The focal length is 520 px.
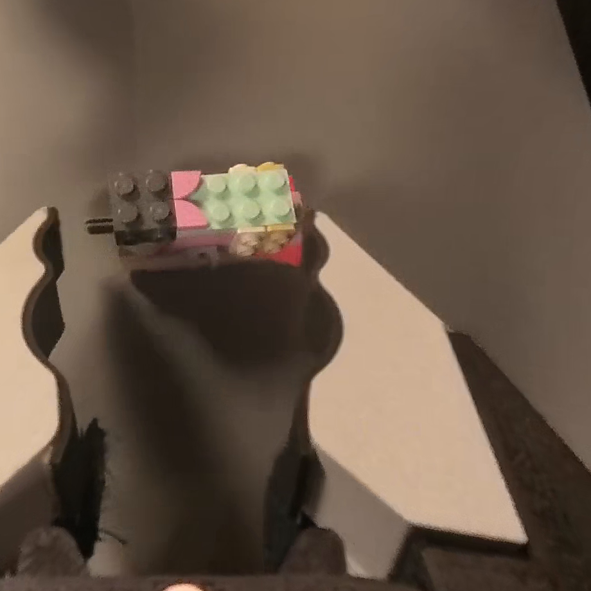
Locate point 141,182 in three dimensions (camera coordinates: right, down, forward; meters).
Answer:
(-0.044, -0.032, 0.137)

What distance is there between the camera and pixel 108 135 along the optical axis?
166mm

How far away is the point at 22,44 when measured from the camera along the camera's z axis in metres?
0.165

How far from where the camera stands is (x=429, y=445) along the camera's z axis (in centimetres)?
7.9

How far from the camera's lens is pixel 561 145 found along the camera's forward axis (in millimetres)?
211

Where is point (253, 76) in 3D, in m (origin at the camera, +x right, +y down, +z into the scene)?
(-0.017, -0.081, 0.186)

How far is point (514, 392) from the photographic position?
0.090 metres

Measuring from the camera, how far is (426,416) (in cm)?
8.3

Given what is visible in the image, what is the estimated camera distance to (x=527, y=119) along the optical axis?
211mm

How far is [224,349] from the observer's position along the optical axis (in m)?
0.159

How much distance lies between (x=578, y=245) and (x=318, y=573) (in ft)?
0.571

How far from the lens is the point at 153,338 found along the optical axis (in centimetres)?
15.3

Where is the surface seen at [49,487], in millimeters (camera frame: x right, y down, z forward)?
(-33, 25, 65)
